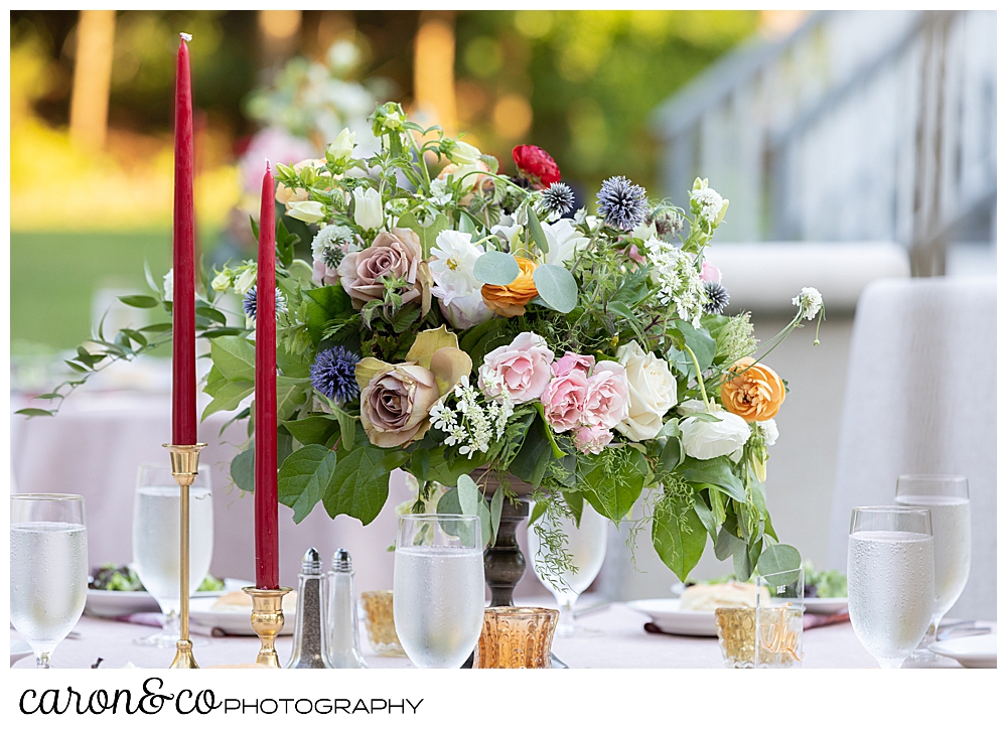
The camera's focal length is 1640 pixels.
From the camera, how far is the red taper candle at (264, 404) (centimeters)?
The red taper candle at (264, 404) sits about 105.1 cm away.
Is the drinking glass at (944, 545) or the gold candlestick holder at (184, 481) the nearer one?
The gold candlestick holder.
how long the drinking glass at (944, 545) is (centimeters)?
I'd put the drinking glass at (944, 545) at 16.0 cm.
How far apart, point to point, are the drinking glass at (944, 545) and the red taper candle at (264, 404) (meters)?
About 0.624 m, straight-line.
